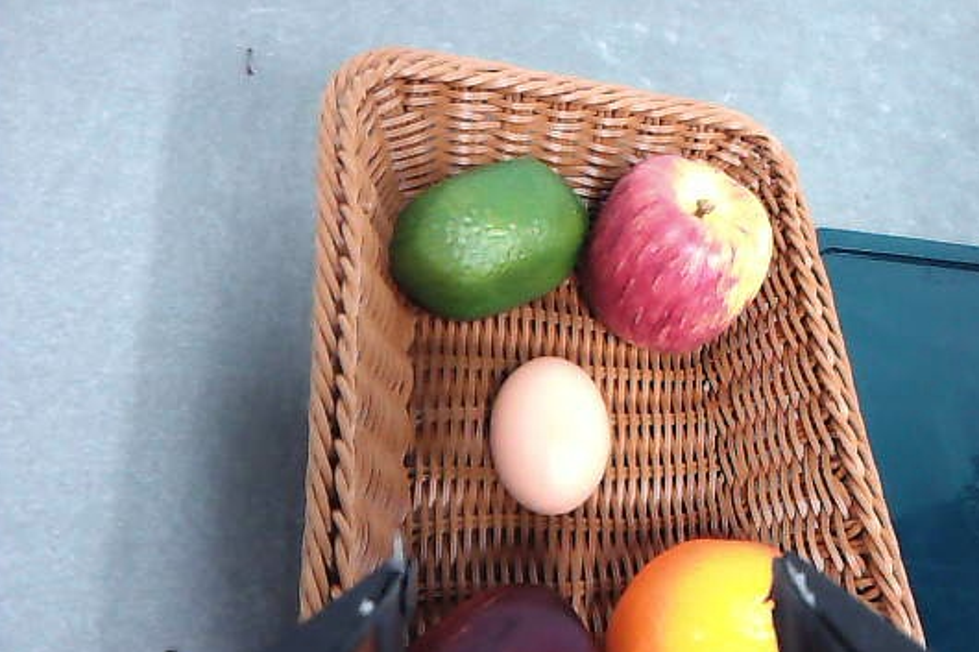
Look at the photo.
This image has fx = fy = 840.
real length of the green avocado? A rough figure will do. Maybe 8 centimetres.
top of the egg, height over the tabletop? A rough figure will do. Its top is 5 centimetres up.
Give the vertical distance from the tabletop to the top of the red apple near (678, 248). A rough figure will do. It reaches 8 centimetres.
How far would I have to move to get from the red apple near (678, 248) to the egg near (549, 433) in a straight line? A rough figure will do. I'd say 8 centimetres.
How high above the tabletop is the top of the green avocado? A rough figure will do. It reaches 7 centimetres.
